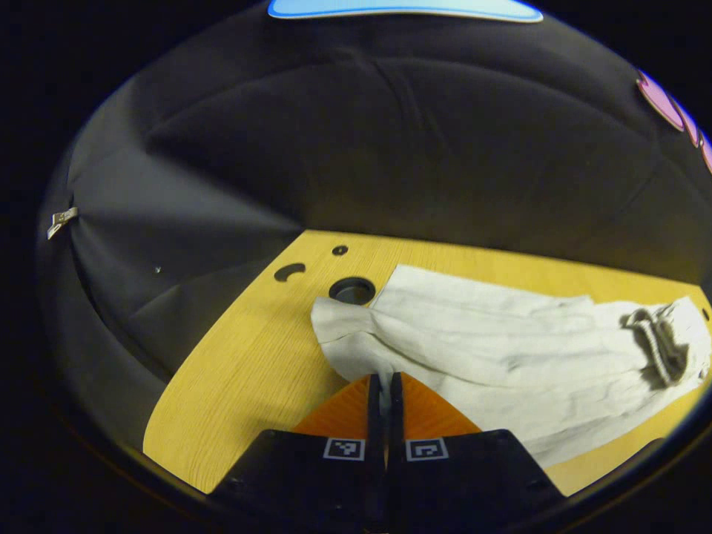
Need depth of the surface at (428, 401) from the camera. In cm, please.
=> 9.7 cm.
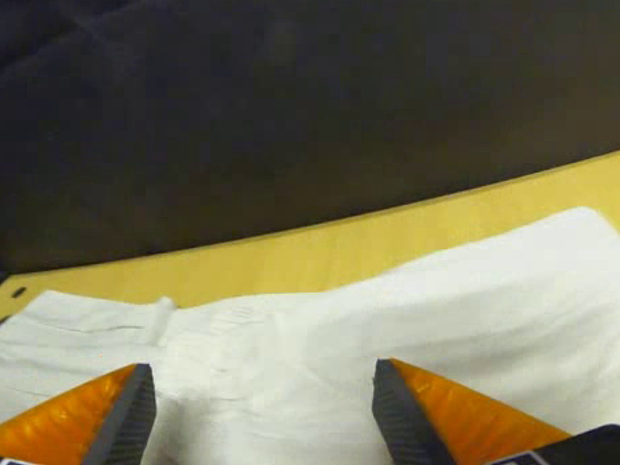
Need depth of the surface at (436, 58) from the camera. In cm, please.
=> 25.0 cm.
